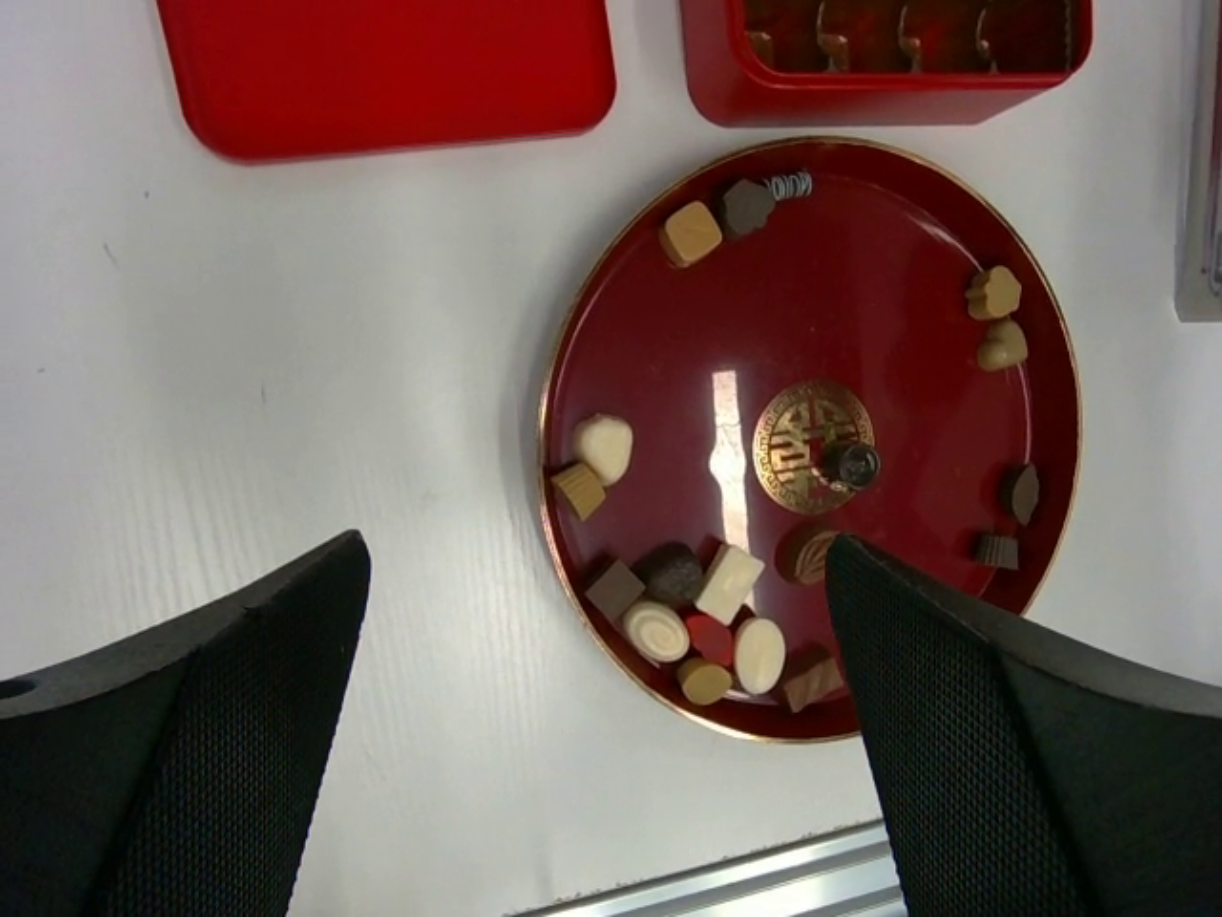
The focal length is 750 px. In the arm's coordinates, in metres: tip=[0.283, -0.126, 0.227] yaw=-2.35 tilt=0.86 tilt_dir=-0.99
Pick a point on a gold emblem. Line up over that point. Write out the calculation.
Gold emblem: at (816, 415)
Where the gripper would land: (490, 481)
Error right in the image: about 0.168 m
Error up in the image: about 0.033 m
Image right, in the arm's axes = (cos(yaw), sin(yaw)) = (cos(-2.35), sin(-2.35)) = (-0.703, -0.711)
Image up, in the arm's axes = (-sin(yaw), cos(yaw)) = (0.711, -0.703)
Move = error right * image right + error up * image up = 0.168 * (-0.703, -0.711) + 0.033 * (0.711, -0.703) = (-0.095, -0.143) m
Goal = tip + move = (0.283, -0.126) + (-0.095, -0.143) = (0.188, -0.269) m
Length of the move = sqrt((-0.095)^2 + (-0.143)^2) = 0.172 m
Lined up before the move (within 0.02 m)? 0.172 >= 0.02, so no
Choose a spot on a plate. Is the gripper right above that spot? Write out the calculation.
Plate: at (833, 310)
Where the gripper would land: (490, 481)
Error right in the image: about 0.177 m
Error up in the image: about 0.087 m
Image right, in the arm's axes = (cos(yaw), sin(yaw)) = (cos(-2.35), sin(-2.35)) = (-0.703, -0.711)
Image up, in the arm's axes = (-sin(yaw), cos(yaw)) = (0.711, -0.703)
Move = error right * image right + error up * image up = 0.177 * (-0.703, -0.711) + 0.087 * (0.711, -0.703) = (-0.063, -0.187) m
Goal = tip + move = (0.283, -0.126) + (-0.063, -0.187) = (0.220, -0.313) m
Length of the move = sqrt((-0.063)^2 + (-0.187)^2) = 0.197 m
Lined up (within 0.02 m)? 0.197 >= 0.02, so no
